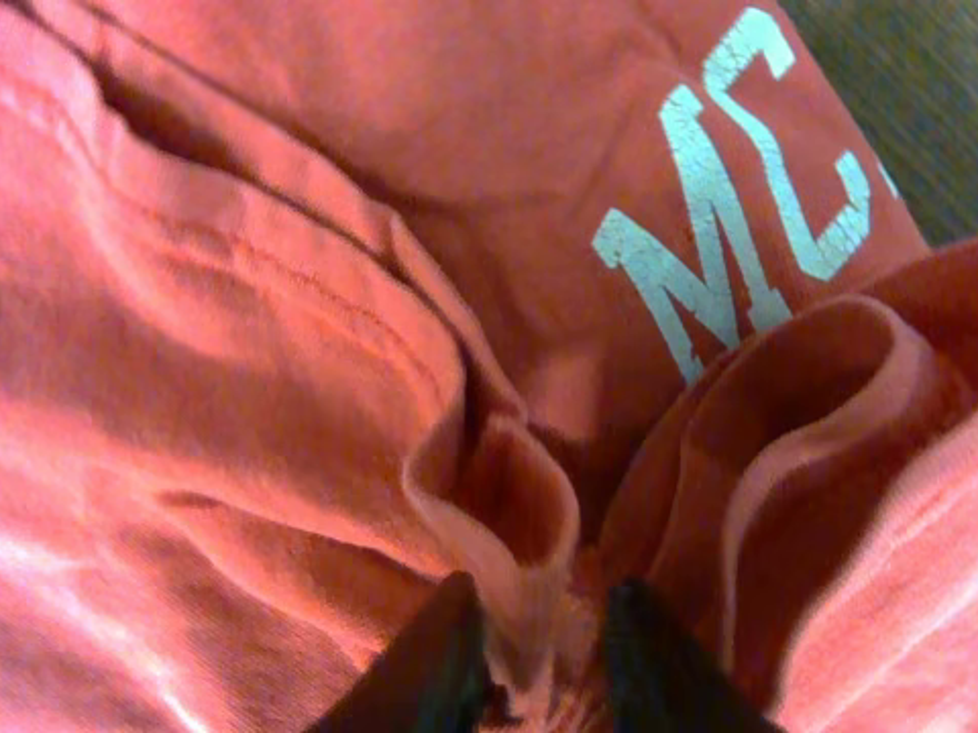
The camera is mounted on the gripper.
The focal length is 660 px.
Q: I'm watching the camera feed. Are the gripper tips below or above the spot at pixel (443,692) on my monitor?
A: The gripper tips appear above the spot at pixel (443,692) in the frame.
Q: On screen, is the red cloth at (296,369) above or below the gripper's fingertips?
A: The red cloth at (296,369) appears above the gripper's fingertips in the picture.
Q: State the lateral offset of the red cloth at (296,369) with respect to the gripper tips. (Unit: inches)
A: 1.7 in to the left, more or less.
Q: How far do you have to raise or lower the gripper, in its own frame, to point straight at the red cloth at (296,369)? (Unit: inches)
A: Move 0.8 in up.
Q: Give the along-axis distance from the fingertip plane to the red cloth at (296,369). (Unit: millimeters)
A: Approx. 35 mm.
